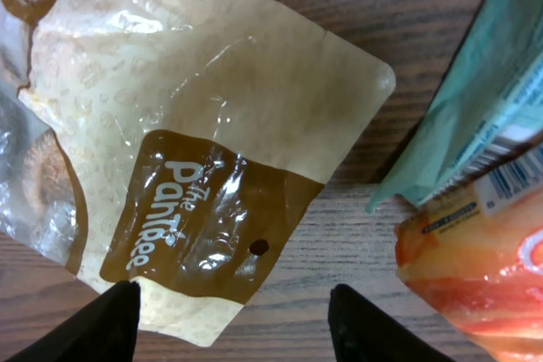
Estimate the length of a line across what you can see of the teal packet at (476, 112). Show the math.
Actual size ≈ 2.7 cm
Edges: (439, 91), (529, 143)
Apparent size = √((529 - 439)² + (143 - 91)²) = 104 px
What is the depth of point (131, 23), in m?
0.09
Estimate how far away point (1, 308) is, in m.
0.20
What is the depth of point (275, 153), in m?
0.12
